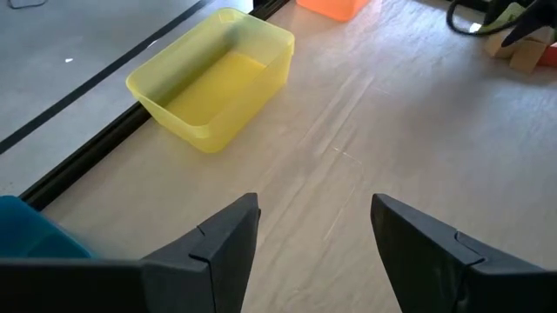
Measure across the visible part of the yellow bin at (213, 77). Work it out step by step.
Real span ≈ 13.7 cm
Opposite edges: (184, 35), (257, 113)
Apparent span = √((257 − 184)² + (113 − 35)²) = 107 px
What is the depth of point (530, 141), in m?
0.355
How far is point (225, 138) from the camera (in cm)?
34.2
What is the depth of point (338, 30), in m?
0.470
